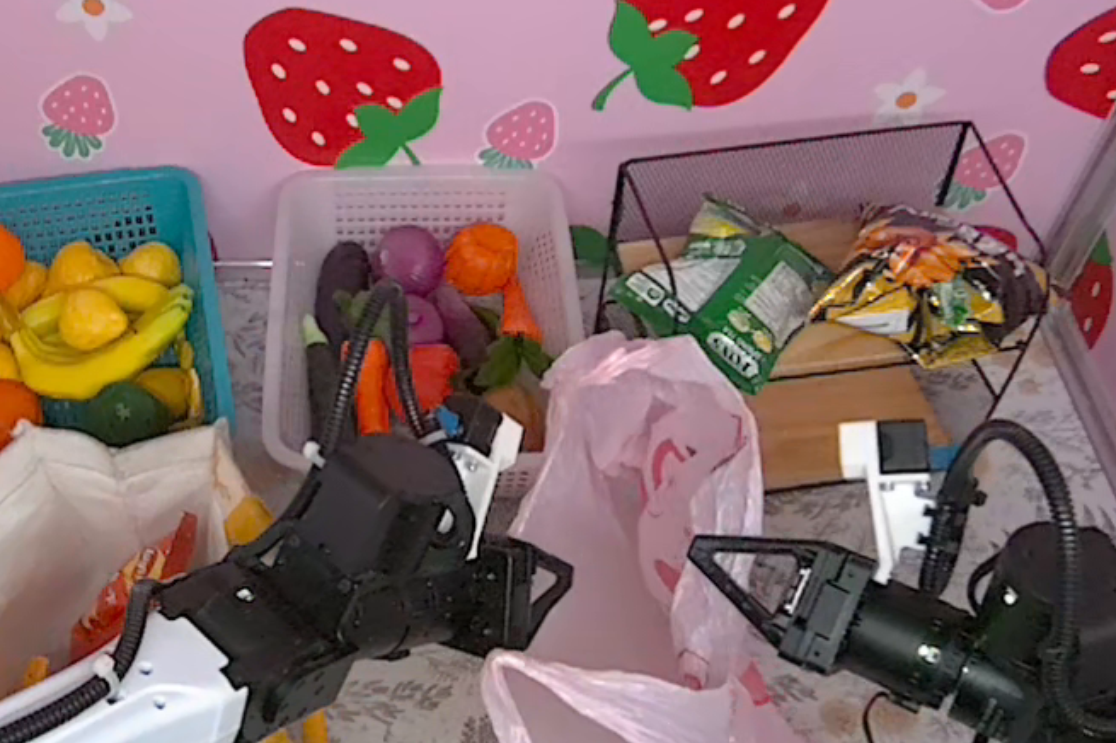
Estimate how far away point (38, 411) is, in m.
1.079
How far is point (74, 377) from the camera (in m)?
1.082
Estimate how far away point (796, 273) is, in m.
0.963
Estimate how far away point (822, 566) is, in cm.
68.4
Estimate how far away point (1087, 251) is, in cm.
123.5
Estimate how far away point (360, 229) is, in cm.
121.2
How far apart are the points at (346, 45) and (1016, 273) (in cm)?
57.5
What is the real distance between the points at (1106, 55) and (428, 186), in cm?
61.1
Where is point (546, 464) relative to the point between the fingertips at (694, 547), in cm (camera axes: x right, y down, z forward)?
-8.5, -4.8, 2.7
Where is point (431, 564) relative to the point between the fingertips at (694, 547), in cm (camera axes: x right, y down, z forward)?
-15.7, 0.5, -3.6
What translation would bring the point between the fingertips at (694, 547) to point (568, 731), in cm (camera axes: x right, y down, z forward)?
-9.2, 7.5, -12.6
